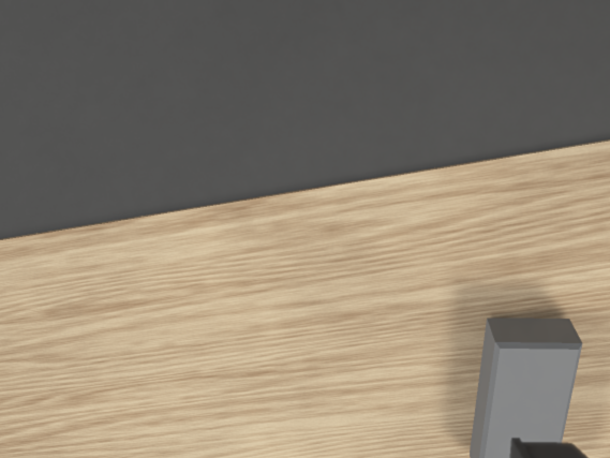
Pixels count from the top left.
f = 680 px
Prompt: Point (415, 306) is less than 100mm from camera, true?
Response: no

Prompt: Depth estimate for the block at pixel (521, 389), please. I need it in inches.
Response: 9.2in

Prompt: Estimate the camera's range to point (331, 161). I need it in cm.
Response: 21.8cm

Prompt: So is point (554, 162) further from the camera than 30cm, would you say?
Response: no

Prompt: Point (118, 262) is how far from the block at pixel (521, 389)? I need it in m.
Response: 0.145m

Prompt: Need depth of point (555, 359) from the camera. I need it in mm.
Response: 228mm

